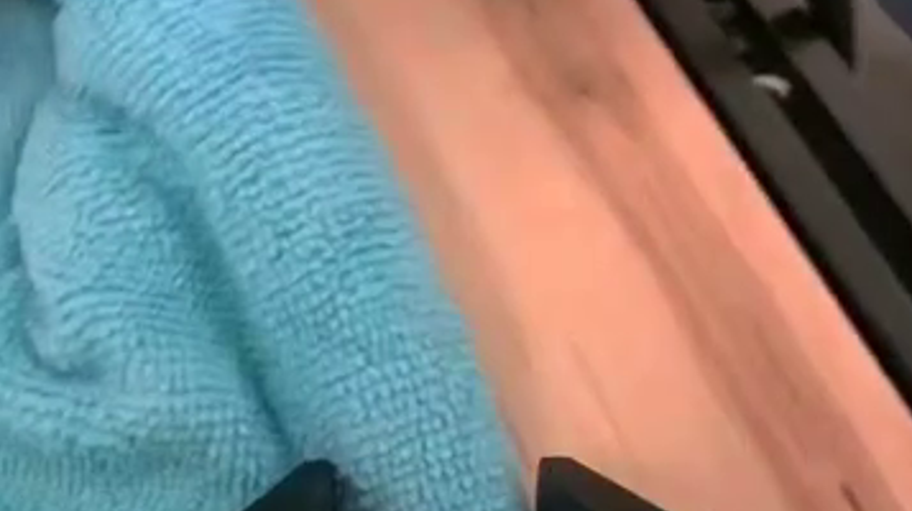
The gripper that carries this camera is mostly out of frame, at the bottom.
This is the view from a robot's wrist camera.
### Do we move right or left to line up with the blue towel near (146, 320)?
Left.

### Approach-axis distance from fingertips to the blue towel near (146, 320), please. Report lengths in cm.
Roughly 1.5 centimetres.

